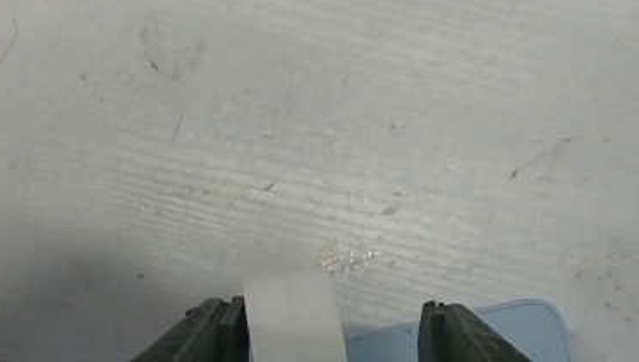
**Question:** Say how far the spot at column 42, row 155 is from the spot at column 176, row 354. (in cm) Answer in JSON.
**Answer:** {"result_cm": 15.2}

**Question:** Distance of the spot at column 476, row 95 from the lens? (in cm) Answer in JSON.
**Answer:** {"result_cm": 21.7}

**Question:** Judging from the image, how far is the spot at column 476, row 95 from the spot at column 232, row 126? (in cm) Answer in JSON.
**Answer:** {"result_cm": 7.4}

